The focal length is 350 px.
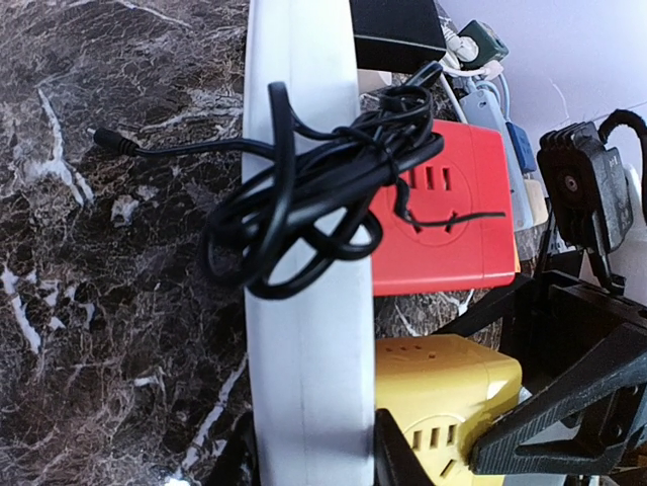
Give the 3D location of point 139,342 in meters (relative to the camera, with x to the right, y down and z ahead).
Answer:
(-0.082, 0.046, 0.143)

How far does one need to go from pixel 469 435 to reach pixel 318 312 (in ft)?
0.243

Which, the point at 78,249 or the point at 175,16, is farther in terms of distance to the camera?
the point at 175,16

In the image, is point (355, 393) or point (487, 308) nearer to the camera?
point (355, 393)

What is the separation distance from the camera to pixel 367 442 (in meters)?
0.077

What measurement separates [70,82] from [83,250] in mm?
92

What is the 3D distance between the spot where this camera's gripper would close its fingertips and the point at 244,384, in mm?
89

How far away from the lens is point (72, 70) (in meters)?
0.139

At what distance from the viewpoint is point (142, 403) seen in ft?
0.448

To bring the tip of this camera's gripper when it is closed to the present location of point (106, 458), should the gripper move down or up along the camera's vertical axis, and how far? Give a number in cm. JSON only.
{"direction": "down", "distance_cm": 4.5}

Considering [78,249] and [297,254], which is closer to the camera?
[297,254]

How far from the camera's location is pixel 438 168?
0.350 feet

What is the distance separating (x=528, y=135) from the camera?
1.932ft

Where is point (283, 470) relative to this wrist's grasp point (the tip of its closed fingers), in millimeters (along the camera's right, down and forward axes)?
(-10, 3, -18)

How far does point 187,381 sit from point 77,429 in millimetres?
61

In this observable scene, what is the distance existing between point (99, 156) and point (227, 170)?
0.236ft

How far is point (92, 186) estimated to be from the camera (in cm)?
14.1

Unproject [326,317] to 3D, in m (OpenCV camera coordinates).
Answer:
(0.003, 0.017, 0.079)

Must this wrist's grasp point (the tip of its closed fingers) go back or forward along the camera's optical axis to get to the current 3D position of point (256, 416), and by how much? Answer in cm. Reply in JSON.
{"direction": "back", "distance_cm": 1.7}

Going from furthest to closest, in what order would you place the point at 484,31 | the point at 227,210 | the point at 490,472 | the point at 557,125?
the point at 557,125 > the point at 484,31 > the point at 490,472 > the point at 227,210

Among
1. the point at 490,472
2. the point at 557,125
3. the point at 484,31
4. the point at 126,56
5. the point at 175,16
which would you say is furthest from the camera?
the point at 557,125

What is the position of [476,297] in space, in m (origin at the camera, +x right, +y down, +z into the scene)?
(0.165, 0.054, 0.326)

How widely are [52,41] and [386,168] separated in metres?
0.199

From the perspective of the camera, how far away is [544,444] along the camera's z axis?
0.317ft

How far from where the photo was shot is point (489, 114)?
0.346 meters

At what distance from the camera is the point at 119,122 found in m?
0.154

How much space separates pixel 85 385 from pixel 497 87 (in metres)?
0.564
